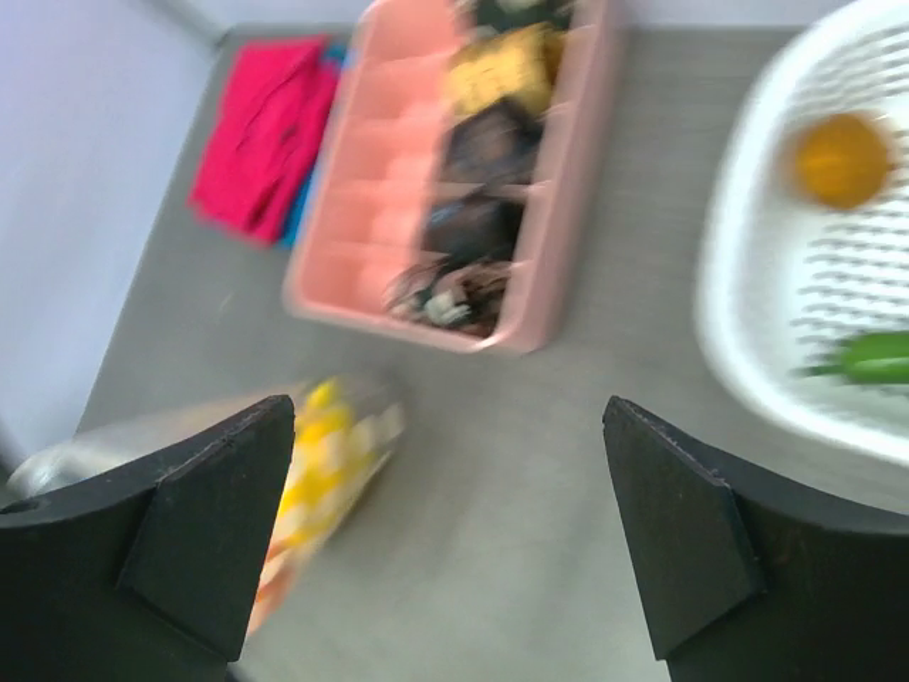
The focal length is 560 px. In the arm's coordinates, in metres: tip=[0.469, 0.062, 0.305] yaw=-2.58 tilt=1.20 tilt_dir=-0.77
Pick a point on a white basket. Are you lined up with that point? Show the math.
White basket: pixel (800, 276)
Where the gripper would land if lowered vertically: (665, 459)
Error right in the picture ≈ 0.097 m
Error up in the picture ≈ 0.114 m
Picture right, in the arm's axes = (cos(yaw), sin(yaw)) = (cos(-2.58), sin(-2.58)) = (-0.846, -0.533)
Picture up, in the arm's axes = (-sin(yaw), cos(yaw)) = (0.533, -0.846)
Move = error right × picture right + error up × picture up = 0.097 × (-0.846, -0.533) + 0.114 × (0.533, -0.846) = (-0.021, -0.148) m
Goal = tip + move = (0.469, 0.062) + (-0.021, -0.148) = (0.448, -0.086) m
Distance to move = √((-0.021)² + (-0.148)²) = 0.149 m
Lined up (within 0.02 m)? 0.149 ≥ 0.02, so no
